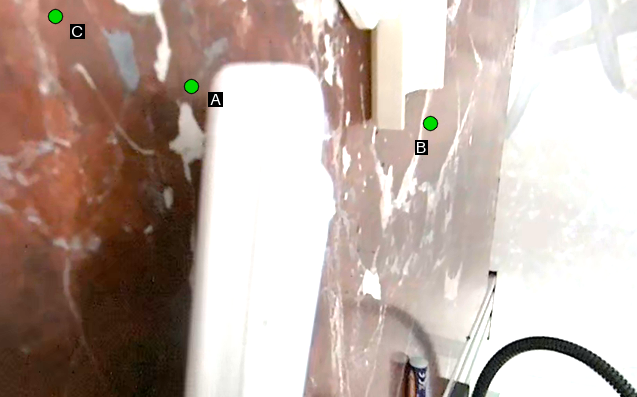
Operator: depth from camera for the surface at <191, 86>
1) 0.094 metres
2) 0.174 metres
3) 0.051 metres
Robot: 1
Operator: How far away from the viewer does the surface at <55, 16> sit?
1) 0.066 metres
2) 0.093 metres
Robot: 1
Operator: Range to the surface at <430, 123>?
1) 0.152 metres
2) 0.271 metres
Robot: 2
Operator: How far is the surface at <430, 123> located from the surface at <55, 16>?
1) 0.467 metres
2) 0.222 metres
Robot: 2
